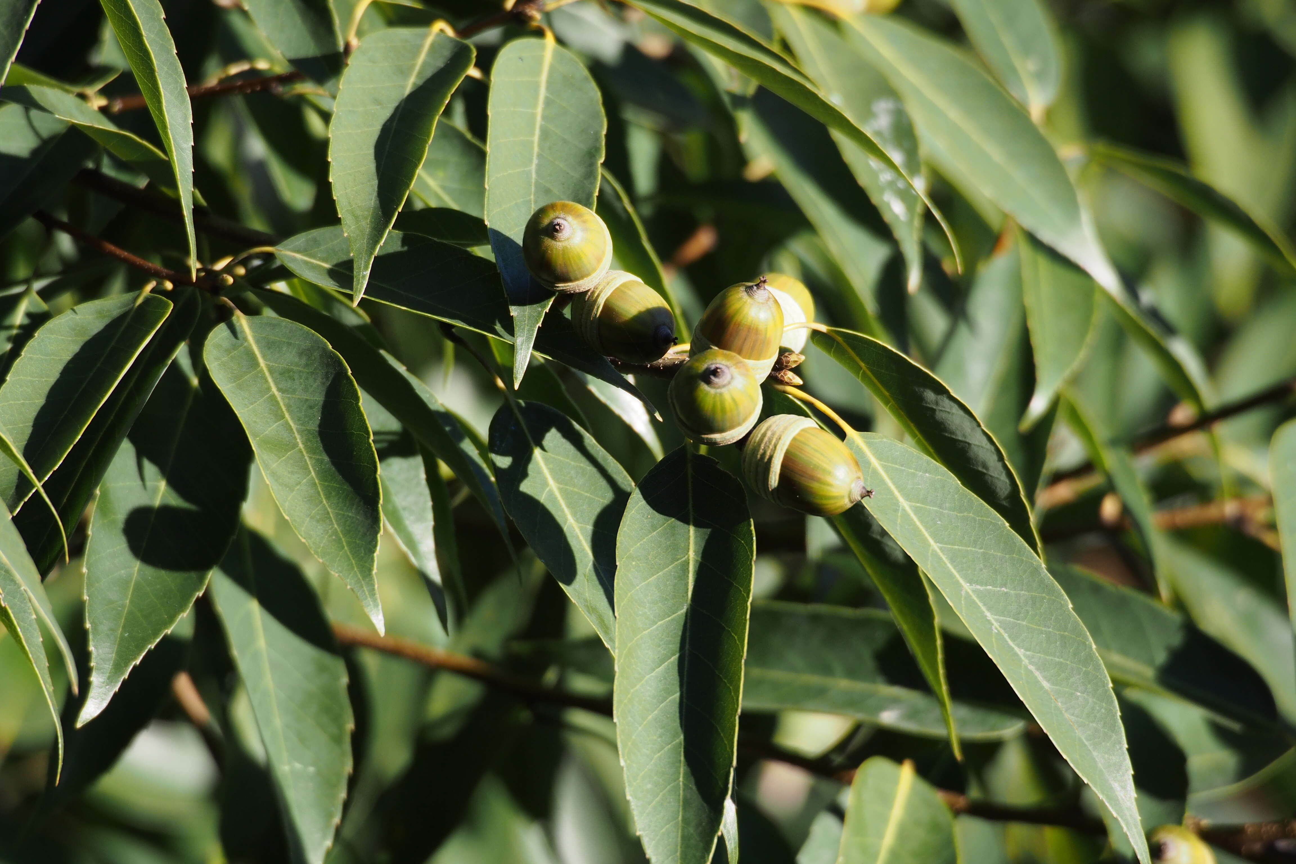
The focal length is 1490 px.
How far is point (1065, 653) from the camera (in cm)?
19.8
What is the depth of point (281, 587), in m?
0.265
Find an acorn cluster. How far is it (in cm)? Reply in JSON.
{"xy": [709, 362], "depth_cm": 18.9}
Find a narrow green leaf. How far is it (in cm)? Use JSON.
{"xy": [440, 292], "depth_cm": 20.2}
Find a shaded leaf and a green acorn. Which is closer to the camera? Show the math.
Shaded leaf: pixel (158, 524), depth ≈ 22.1 cm
Green acorn: pixel (801, 467), depth ≈ 19.1 cm
Comparison: 19.1 < 22.1
Closer: green acorn
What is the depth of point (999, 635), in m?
0.196
